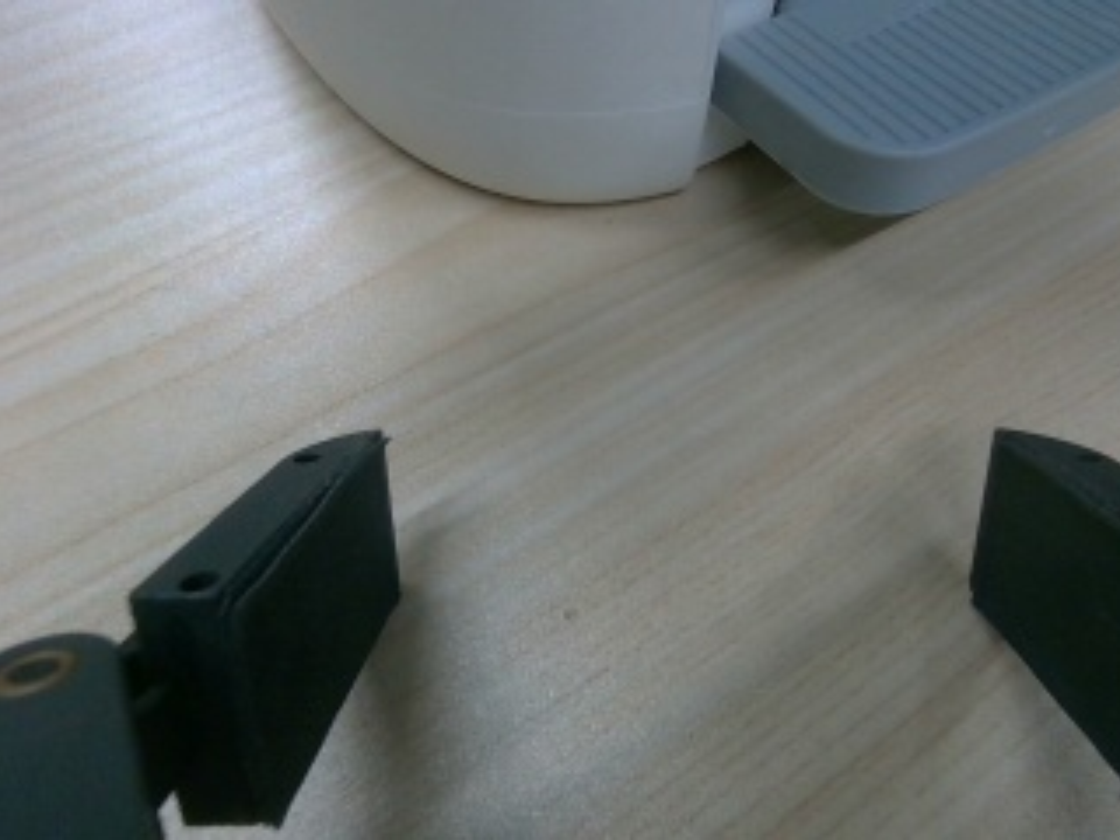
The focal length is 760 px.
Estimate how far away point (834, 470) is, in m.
0.116
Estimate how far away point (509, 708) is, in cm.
9.8
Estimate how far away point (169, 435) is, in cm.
11.7
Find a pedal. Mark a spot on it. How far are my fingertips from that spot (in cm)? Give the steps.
Where the fingertips would meet: at (691, 470), depth ≈ 11.4 cm
Pedal: at (953, 89), depth ≈ 11.0 cm
Forward = object depth - fingertip depth = 11.0 - 11.4 = -0.4 cm
Right of the fingertips ≈ 3.8 cm
Down from the fingertips ≈ -5.6 cm
Total distance = √(forward² + right² + down²) = √((-0.4)² + 3.8² + (-5.6)²) = 6.8 cm
